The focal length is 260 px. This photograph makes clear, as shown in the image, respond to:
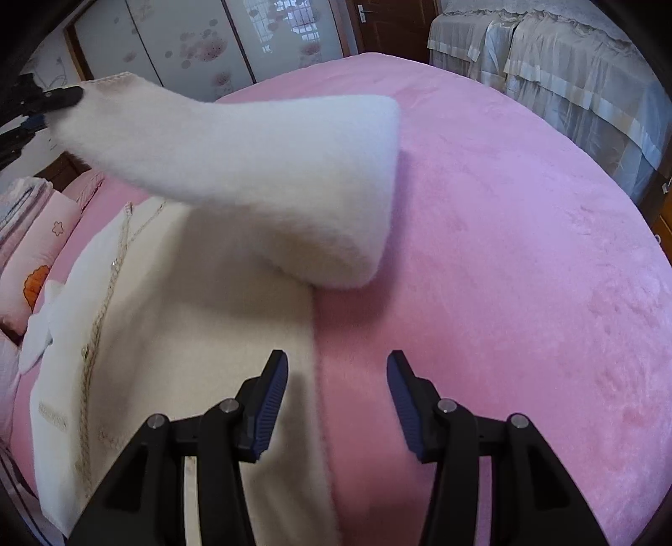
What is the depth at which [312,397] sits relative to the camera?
128mm

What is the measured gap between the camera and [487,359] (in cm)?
11.6

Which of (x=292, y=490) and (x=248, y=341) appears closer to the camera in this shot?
(x=292, y=490)

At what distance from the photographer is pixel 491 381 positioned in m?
0.11

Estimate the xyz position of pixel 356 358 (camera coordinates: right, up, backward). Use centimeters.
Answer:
(1.0, -3.8, -13.5)

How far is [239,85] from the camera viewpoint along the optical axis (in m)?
1.38

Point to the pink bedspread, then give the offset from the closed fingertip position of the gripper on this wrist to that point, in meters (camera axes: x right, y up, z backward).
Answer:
(525, 252), offset (0.128, 0.061, -0.012)

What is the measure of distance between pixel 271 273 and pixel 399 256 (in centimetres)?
8.9

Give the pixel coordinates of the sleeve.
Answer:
[261,177]

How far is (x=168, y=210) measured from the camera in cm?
29.1

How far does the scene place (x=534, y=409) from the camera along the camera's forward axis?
94mm

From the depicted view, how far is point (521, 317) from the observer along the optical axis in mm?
122

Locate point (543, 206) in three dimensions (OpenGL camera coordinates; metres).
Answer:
(0.173, 0.069, -0.157)

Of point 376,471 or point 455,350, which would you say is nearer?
point 376,471

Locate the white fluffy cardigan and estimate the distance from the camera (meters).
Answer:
(177, 336), 0.168 meters

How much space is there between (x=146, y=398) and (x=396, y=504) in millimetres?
184

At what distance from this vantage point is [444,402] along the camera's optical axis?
0.251ft

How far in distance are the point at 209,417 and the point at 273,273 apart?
0.12 metres

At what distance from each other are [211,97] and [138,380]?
2.15 metres

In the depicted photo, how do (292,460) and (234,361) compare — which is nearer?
(292,460)
